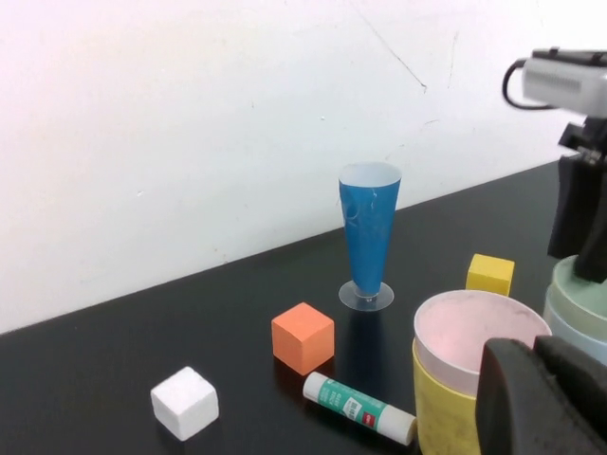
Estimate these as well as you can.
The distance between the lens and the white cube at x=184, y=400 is 40.6 centimetres.
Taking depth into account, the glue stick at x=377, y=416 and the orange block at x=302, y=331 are 9.0 centimetres apart.
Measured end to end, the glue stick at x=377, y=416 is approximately 8.6 centimetres.
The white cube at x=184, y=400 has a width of 4.5 centimetres.
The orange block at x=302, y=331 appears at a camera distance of 44.9 centimetres.
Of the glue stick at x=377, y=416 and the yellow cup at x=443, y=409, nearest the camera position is the yellow cup.
